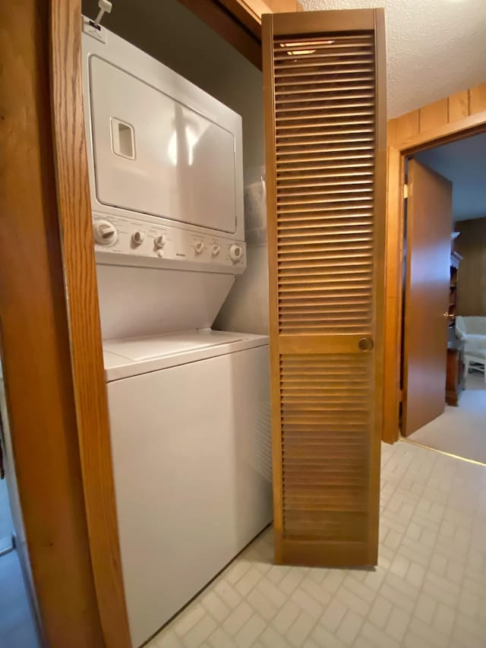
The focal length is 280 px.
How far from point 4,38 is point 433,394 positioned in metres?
3.17

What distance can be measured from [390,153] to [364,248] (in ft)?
4.80

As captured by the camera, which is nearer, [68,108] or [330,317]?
[68,108]

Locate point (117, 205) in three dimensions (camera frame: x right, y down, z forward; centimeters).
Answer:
(-40, -38, 88)

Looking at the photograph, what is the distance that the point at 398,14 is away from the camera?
1.21 m

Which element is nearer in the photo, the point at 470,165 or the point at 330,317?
the point at 330,317

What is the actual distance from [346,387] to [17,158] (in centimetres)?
121

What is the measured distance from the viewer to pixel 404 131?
1.93 metres

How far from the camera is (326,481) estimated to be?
117 centimetres

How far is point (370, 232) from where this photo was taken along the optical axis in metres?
1.02

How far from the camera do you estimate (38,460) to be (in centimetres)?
70

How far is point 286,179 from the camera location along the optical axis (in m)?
1.02

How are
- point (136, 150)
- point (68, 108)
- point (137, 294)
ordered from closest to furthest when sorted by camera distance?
point (68, 108) → point (136, 150) → point (137, 294)

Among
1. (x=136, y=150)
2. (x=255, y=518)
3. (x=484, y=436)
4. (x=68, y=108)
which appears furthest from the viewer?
(x=484, y=436)

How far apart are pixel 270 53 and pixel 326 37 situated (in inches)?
7.9

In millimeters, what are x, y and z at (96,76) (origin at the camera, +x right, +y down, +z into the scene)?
(-432, -732, 826)

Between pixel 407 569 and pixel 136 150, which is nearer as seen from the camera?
pixel 136 150

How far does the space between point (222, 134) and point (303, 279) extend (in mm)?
743

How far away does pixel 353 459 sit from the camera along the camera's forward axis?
45.0 inches

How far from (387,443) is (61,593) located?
2.16 meters

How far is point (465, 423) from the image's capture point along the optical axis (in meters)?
2.47

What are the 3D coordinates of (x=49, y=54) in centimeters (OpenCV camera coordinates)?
(-45, -63, 65)

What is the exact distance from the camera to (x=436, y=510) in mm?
1485
